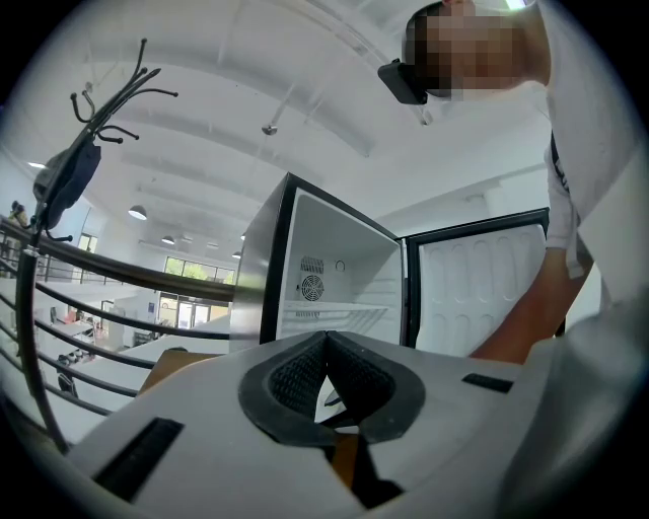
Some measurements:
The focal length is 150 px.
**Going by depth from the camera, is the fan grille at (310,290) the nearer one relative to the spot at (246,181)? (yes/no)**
yes

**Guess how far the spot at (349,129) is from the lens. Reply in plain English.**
Measured from the camera, the spot at (349,129) is 2.52 m away.

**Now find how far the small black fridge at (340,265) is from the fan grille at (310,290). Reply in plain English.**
The actual distance between the fan grille at (310,290) and the small black fridge at (340,265) is close to 0.16 m.

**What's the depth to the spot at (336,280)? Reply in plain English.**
Relative to the camera, the spot at (336,280) sits at a depth of 0.55 m.

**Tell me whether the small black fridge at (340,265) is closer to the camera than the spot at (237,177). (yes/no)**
yes

